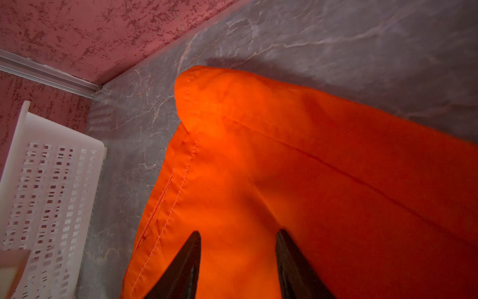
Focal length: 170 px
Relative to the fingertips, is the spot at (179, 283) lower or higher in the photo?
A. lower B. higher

A

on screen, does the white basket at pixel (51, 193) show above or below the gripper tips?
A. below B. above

B

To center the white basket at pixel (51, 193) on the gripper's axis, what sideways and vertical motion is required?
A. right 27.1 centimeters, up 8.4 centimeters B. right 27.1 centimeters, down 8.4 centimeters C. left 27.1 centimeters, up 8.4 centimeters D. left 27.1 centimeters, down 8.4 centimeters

D

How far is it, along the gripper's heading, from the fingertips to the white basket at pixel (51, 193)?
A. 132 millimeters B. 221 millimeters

A

